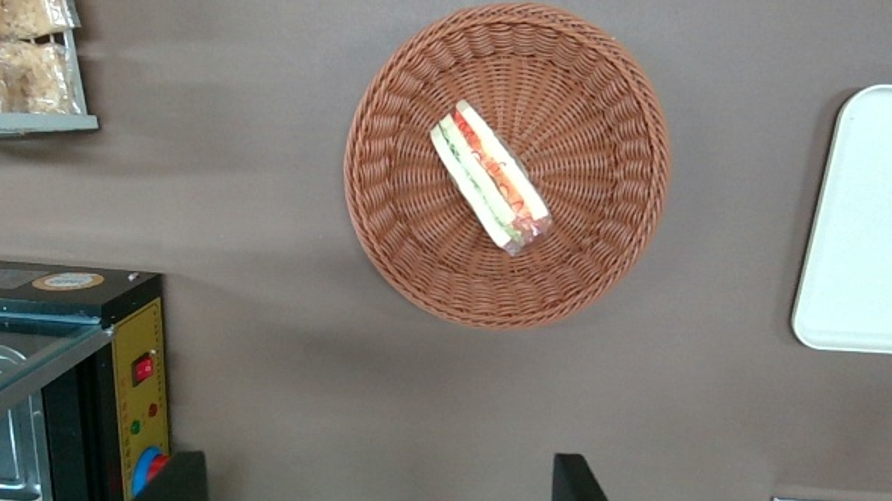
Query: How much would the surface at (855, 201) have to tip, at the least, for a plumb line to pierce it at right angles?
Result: 0°.
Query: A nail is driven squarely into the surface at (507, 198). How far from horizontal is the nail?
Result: 49°.
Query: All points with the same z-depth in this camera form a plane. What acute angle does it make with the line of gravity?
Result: 78°.
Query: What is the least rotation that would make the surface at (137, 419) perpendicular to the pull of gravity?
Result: 89°.
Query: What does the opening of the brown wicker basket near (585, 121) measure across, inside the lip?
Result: 275 millimeters.
